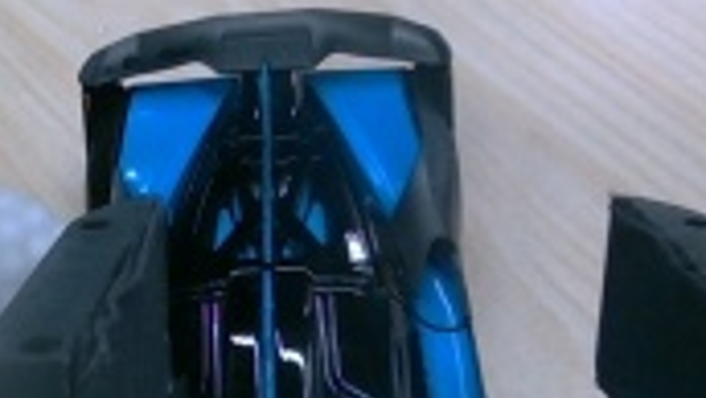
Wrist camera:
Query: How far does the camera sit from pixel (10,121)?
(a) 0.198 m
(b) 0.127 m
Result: a
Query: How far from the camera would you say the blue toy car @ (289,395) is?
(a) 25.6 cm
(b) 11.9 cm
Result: b
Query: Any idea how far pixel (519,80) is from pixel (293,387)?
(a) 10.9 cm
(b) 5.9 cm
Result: a
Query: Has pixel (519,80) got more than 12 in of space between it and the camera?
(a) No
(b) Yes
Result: a
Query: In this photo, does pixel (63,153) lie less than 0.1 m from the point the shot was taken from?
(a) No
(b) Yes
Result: a
